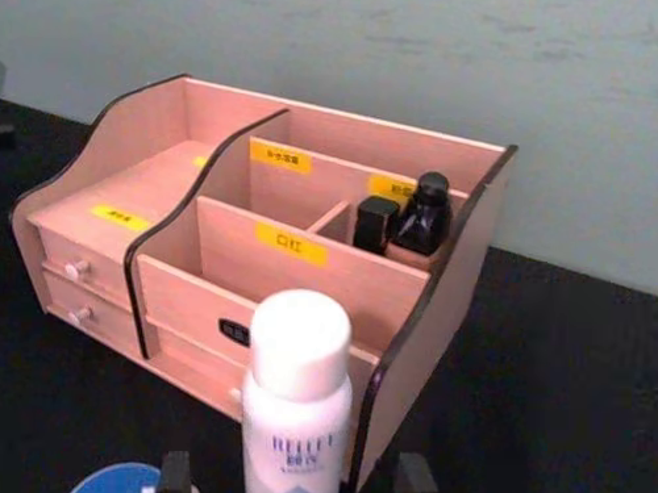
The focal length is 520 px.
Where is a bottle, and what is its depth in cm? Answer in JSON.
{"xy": [298, 389], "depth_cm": 18.0}
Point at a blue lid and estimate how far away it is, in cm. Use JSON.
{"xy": [123, 484], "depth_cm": 23.2}
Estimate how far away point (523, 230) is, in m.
0.468
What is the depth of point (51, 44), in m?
0.690
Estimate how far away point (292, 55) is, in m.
0.503
